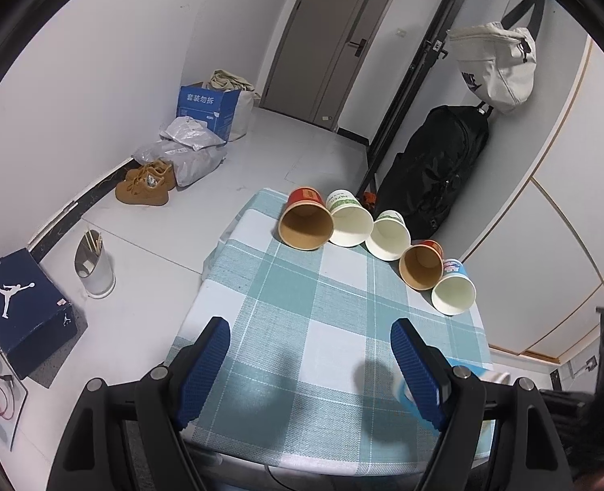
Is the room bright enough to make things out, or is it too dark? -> It's bright enough, with the room evenly lit and most things easy to make out.
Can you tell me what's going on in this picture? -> A two-fingered gripper hovers over a cloth-covered table with a row of paper cups lying on their sides, in a room with bags, shoes and boxes around the floor and walls.
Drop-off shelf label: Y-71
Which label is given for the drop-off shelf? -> Y-71
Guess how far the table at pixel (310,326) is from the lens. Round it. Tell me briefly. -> Depth: 25 cm.
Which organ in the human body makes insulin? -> The pancreas
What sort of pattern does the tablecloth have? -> A checked plaid pattern
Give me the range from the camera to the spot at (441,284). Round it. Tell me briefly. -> Roughly 33 cm from the viewpoint.
